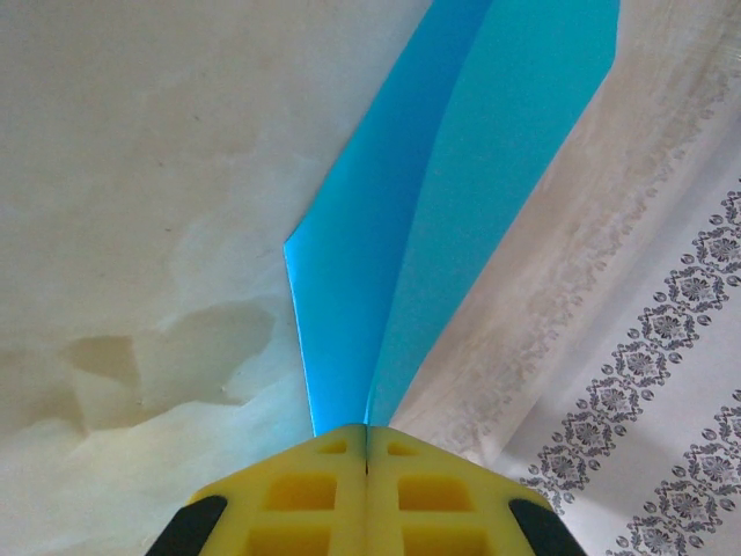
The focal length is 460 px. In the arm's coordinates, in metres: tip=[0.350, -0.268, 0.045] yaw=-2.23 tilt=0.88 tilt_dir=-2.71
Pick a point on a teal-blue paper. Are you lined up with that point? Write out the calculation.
Teal-blue paper: pixel (477, 107)
Spot straight below the gripper: (279, 367)
Error right in the picture: about 0.063 m
Error up in the picture: about 0.043 m
Picture right, in the arm's axes = (cos(yaw), sin(yaw)) = (cos(-2.23), sin(-2.23)) = (-0.612, -0.790)
Picture up, in the arm's axes = (-sin(yaw), cos(yaw)) = (0.790, -0.612)
Move = error right * picture right + error up * picture up = 0.063 * (-0.612, -0.790) + 0.043 * (0.790, -0.612) = (-0.005, -0.076) m
Target = tip + move = (0.350, -0.268) + (-0.005, -0.076) = (0.345, -0.344) m
Length of the move = sqrt((-0.005)^2 + (-0.076)^2) = 0.076 m
Lined up (within 0.02 m)? 0.076 >= 0.02, so no
